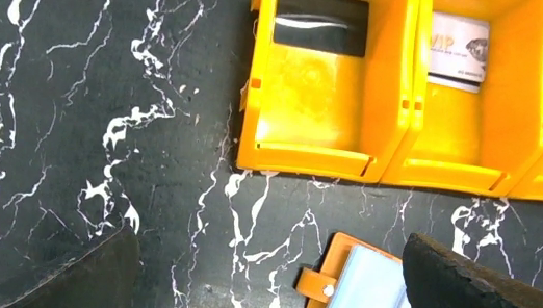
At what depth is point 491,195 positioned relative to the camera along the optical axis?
39.4 centimetres

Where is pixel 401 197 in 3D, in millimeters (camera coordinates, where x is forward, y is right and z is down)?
(412, 119, 40)

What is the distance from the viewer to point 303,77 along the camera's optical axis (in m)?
0.404

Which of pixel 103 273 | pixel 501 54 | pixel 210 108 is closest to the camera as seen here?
pixel 103 273

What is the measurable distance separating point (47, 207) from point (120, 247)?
0.261 metres

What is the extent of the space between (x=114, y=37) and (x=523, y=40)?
347mm

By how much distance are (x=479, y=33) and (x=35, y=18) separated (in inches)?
15.50

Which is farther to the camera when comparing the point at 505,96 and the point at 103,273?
the point at 505,96

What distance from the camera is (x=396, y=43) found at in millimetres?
355

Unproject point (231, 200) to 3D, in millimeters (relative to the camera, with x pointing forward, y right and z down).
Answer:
(384, -34, 40)

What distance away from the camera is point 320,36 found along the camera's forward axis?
16.17 inches

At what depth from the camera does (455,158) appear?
1.379 ft

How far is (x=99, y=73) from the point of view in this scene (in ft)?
1.236

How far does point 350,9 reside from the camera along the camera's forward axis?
418 mm

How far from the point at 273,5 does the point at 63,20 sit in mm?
179

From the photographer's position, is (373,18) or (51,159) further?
(373,18)

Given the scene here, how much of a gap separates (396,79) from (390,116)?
2.8 centimetres

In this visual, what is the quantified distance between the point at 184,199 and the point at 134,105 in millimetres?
88

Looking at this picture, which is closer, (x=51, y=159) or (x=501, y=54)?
(x=51, y=159)

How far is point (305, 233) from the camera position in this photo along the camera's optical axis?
393 millimetres

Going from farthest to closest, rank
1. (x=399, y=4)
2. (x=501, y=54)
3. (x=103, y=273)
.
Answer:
(x=501, y=54), (x=399, y=4), (x=103, y=273)

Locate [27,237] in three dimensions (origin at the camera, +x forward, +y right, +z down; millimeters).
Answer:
(353, -194, 67)

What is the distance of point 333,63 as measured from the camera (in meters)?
0.410
